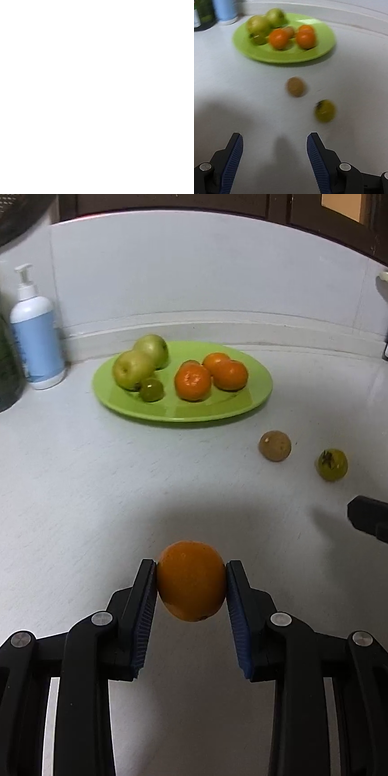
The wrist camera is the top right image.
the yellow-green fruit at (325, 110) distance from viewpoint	0.186 m
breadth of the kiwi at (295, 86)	0.030 m
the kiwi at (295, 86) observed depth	0.223 m
